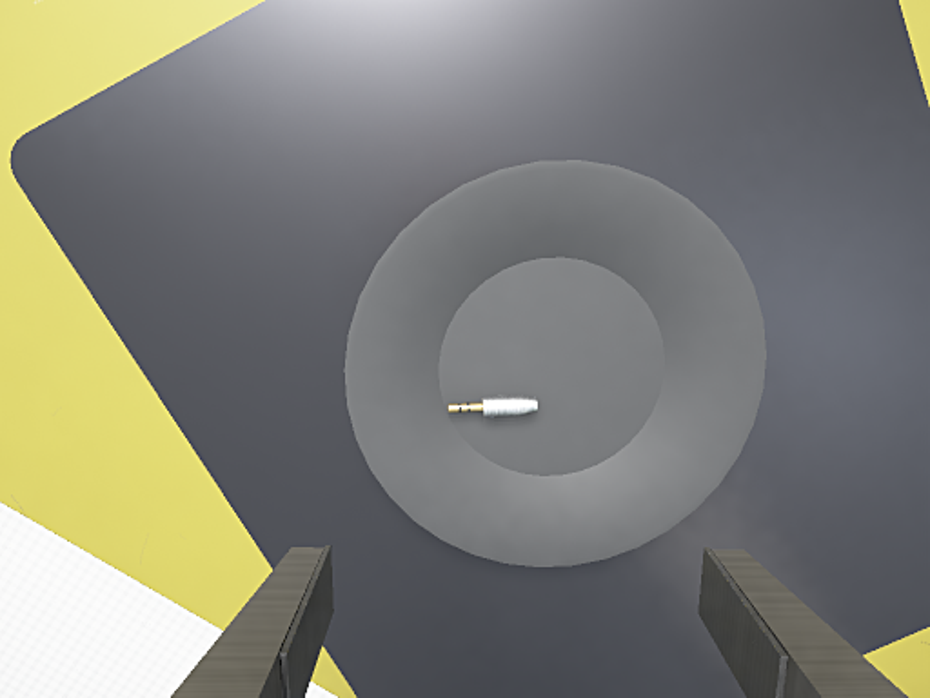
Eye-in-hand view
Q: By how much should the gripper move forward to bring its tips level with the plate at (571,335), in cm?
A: Approximately 13.2 cm
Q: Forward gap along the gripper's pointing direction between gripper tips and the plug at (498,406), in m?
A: Approximately 0.124 m
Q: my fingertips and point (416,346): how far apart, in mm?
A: Approximately 130 mm
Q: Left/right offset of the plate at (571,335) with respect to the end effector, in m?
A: Right 0.031 m
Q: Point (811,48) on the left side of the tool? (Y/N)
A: N
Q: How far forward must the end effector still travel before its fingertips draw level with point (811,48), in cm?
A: Approximately 13.5 cm
